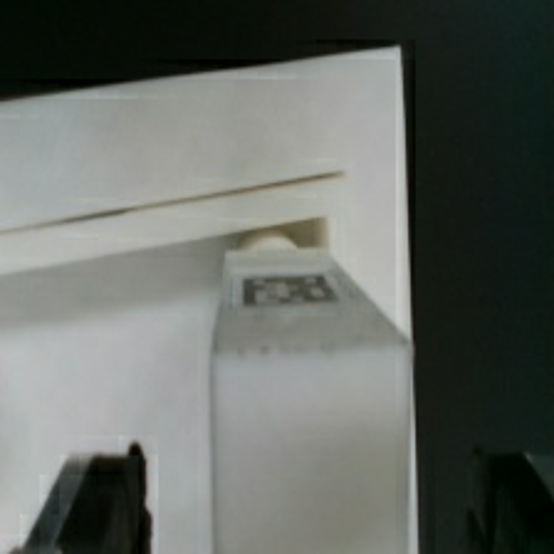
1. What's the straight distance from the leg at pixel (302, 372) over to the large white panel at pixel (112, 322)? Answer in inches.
4.0
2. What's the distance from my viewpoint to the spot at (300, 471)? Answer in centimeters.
6.2
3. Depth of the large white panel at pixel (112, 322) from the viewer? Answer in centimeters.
14.0
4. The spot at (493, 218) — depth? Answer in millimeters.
159
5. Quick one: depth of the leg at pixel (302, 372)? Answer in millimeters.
60
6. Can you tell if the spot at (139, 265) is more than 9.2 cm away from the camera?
Yes.
